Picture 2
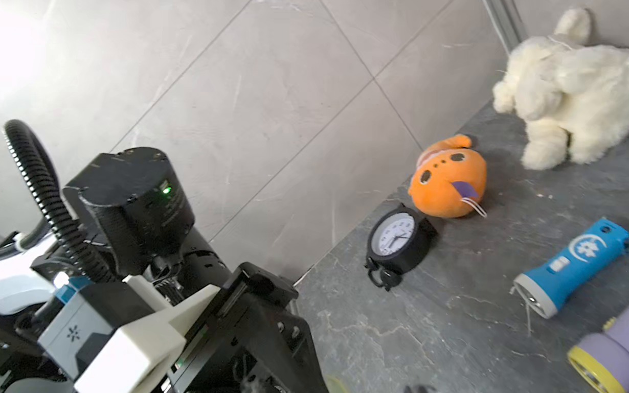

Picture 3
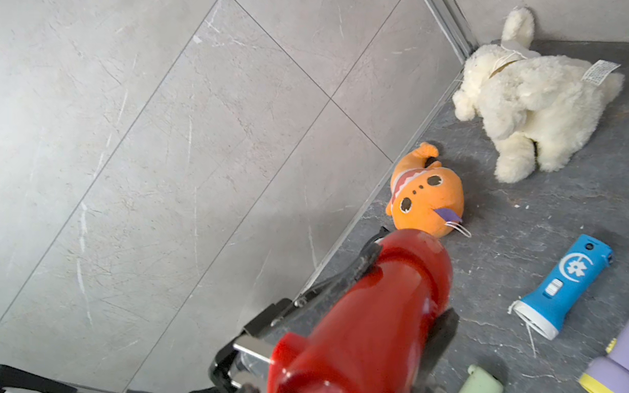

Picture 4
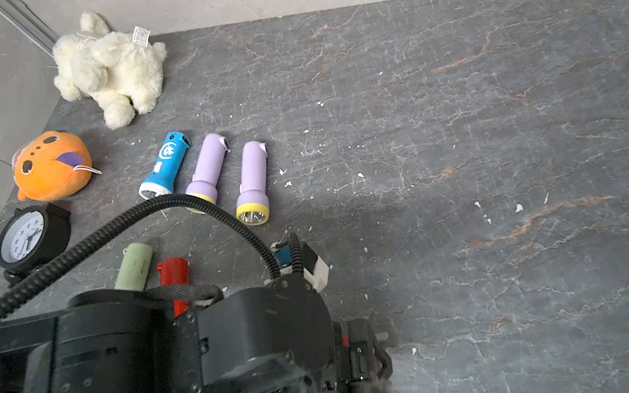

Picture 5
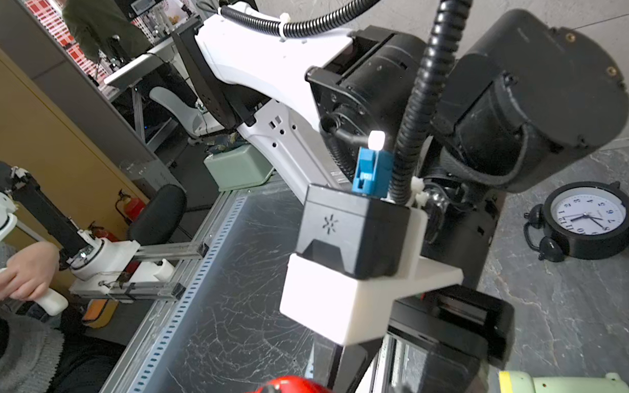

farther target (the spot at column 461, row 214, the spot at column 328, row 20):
spot at column 328, row 20
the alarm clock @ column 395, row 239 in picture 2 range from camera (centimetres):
57
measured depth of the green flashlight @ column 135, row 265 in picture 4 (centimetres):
52
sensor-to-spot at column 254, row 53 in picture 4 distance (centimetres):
67
